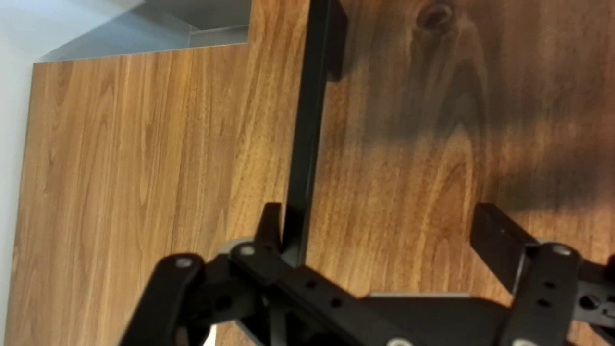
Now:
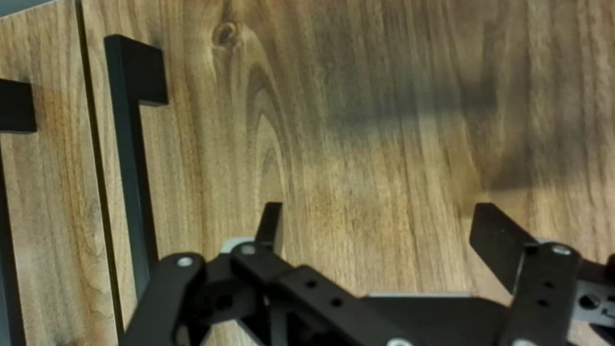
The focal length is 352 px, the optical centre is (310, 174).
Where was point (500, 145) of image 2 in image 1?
out of view
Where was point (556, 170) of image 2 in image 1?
out of view
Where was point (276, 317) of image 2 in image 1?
on the gripper
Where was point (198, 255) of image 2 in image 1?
on the gripper
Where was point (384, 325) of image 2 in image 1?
on the gripper
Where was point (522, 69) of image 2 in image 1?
out of view
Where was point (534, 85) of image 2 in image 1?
out of view
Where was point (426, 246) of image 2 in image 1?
hidden
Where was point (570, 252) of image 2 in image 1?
on the gripper
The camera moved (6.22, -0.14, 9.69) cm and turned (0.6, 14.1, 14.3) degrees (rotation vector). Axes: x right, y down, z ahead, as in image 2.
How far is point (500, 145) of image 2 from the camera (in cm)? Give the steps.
Same point in image 1: out of view, so can't triangulate
Depth by eye ≈ 16.6 cm
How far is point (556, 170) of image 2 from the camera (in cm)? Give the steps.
Same point in image 1: out of view, so can't triangulate
Depth by eye ≈ 16.0 cm
